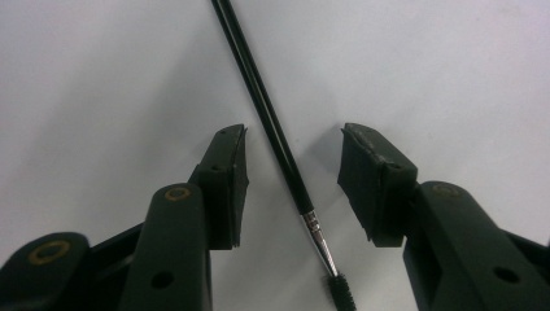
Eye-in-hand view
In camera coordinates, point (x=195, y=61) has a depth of 10.1 centimeters.
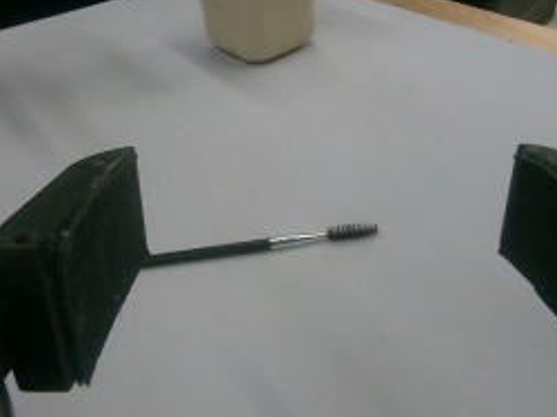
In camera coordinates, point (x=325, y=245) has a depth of 25.2 centimeters.
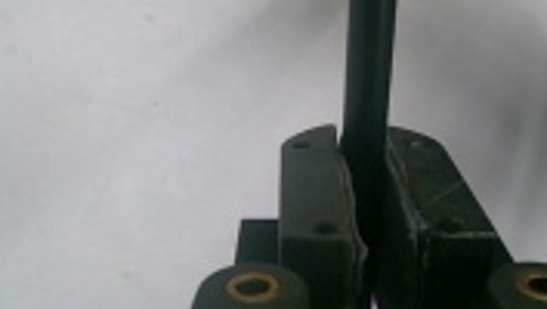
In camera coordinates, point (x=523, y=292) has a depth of 7.1 centimeters.
